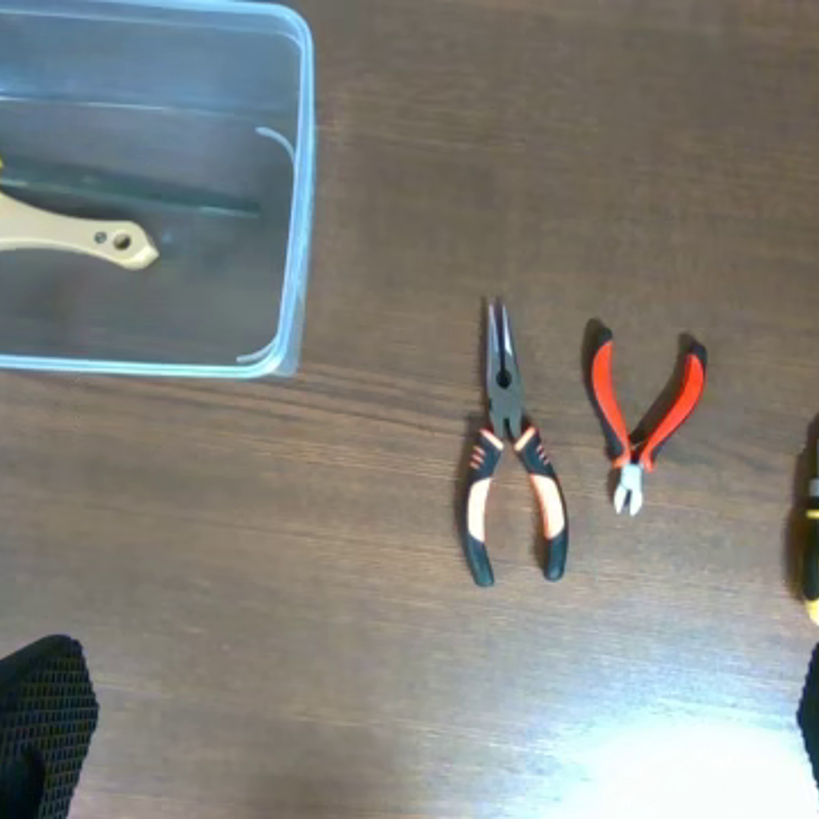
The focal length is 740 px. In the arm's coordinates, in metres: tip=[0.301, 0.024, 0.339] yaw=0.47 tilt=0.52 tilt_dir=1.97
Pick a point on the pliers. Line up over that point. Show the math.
Pliers: pixel (510, 428)
Where the gripper would land: (422, 519)
Offset right in the image ≈ 0.051 m
Offset up in the image ≈ 0.055 m
Image right, in the arm's axes = (cos(yaw), sin(yaw)) = (cos(0.47), sin(0.47)) = (0.892, 0.453)
Image up, in the arm's axes = (-sin(yaw), cos(yaw)) = (-0.453, 0.892)
Move = offset right · image right + offset up · image up = 0.051 · (0.892, 0.453) + 0.055 · (-0.453, 0.892) = (0.021, 0.072) m
Goal = tip + move = (0.301, 0.024) + (0.021, 0.072) = (0.322, 0.096) m
Distance to move = √(0.021² + 0.072²) = 0.075 m
Lined up to begin with (within 0.02 m)? 0.075 ≥ 0.02, so no
